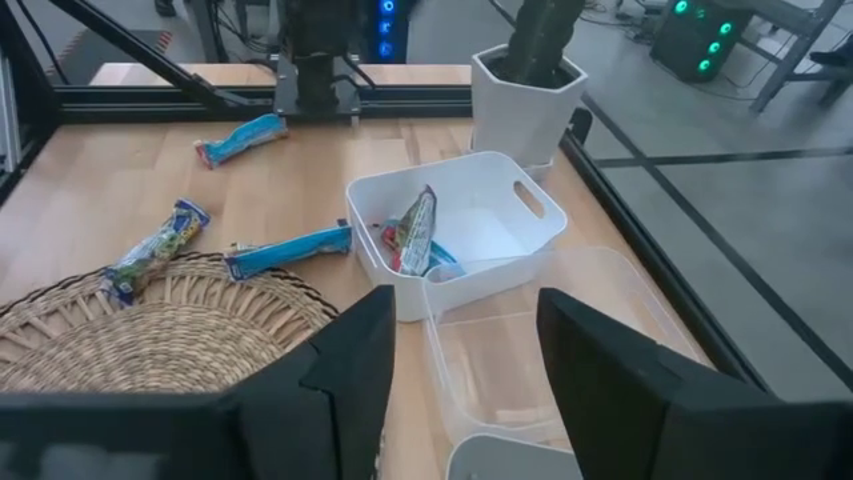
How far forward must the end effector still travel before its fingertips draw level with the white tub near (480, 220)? Around 403 mm forward.
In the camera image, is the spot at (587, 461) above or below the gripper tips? In the camera image, the spot at (587, 461) is below the gripper tips.
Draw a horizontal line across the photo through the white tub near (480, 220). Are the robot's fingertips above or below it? In the photo, the robot's fingertips are below the white tub near (480, 220).
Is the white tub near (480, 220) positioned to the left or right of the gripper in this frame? Pretty sure it's right.
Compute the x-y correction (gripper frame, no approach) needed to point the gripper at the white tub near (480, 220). The gripper should go 55 mm right and 108 mm down.
